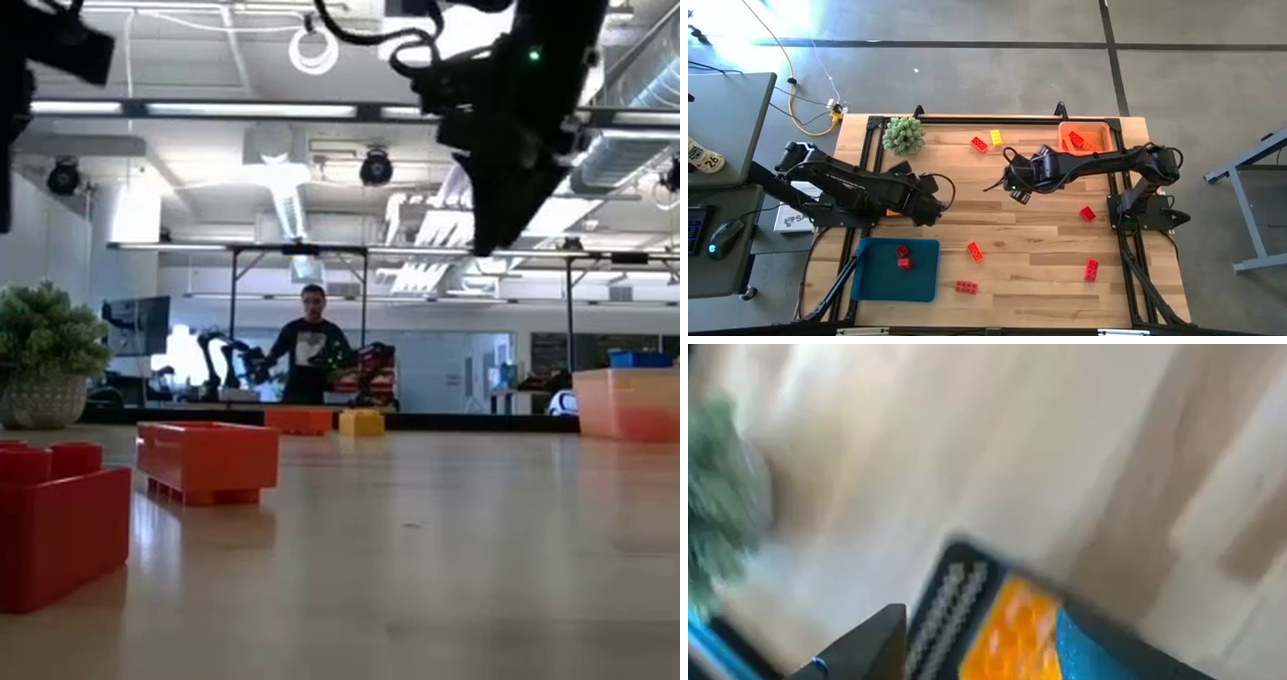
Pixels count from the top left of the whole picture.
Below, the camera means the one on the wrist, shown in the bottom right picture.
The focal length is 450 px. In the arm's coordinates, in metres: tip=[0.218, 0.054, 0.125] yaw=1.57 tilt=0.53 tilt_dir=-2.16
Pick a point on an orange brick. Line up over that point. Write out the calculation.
Orange brick: pixel (1002, 667)
Spot straight below the gripper: (1085, 570)
Offset right in the image ≈ -0.037 m
Offset up in the image ≈ -0.051 m
Image right, in the arm's axes = (cos(yaw), sin(yaw)) = (cos(1.57), sin(1.57)) = (0.001, 1.000)
Image up, in the arm's axes = (-sin(yaw), cos(yaw)) = (-1.000, 0.001)
Move = offset right * image right + offset up * image up = -0.037 * (0.001, 1.000) + (-0.051) * (-1.000, 0.001) = (0.051, -0.037) m
New position = tip + move = (0.218, 0.054) + (0.051, -0.037) = (0.269, 0.017) m
Length of the move = sqrt(0.051^2 + (-0.037)^2) = 0.063 m
Lined up already (within 0.02 m)? 0.063 >= 0.02, so no
